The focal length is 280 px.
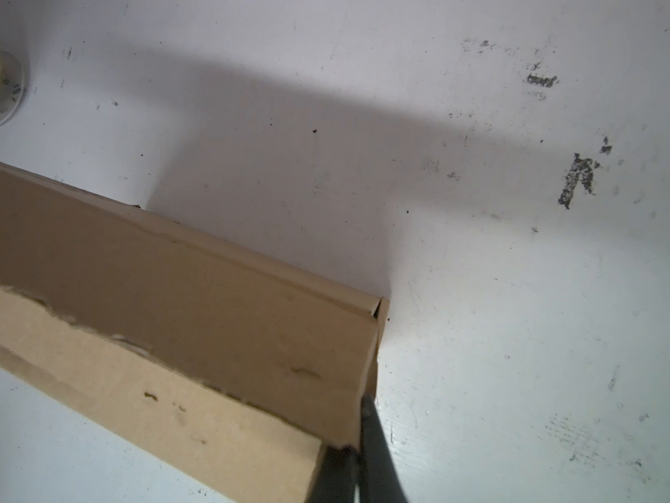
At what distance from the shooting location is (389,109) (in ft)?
0.907

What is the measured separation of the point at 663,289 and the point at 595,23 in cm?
23.0

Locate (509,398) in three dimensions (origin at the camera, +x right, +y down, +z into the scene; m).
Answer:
(0.152, 0.119, 0.235)

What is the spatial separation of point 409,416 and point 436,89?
29.0 centimetres

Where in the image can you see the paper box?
[174,305]

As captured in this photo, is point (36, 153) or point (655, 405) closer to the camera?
point (655, 405)

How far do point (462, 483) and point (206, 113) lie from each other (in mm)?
425

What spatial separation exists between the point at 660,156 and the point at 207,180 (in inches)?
16.86

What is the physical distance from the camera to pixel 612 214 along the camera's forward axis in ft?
0.737

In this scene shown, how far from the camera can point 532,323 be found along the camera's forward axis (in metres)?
0.234

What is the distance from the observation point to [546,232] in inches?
9.29

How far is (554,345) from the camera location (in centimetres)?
22.9

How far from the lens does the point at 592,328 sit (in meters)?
0.223

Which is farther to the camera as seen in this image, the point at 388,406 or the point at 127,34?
the point at 127,34

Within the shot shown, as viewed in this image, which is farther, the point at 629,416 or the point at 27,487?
the point at 27,487

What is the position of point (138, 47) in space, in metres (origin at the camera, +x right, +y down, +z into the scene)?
(-0.231, -0.227, 0.351)

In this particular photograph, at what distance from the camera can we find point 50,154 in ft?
1.207

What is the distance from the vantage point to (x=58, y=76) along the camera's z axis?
375mm
